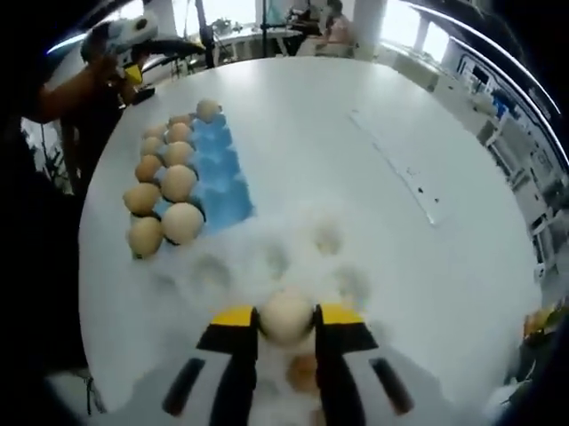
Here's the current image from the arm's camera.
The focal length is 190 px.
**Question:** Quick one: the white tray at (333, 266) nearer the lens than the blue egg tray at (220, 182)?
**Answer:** Yes.

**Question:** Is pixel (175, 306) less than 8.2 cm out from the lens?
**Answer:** No.

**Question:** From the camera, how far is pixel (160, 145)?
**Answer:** ~20.3 cm.

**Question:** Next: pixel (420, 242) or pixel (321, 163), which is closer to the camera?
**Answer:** Pixel (420, 242).

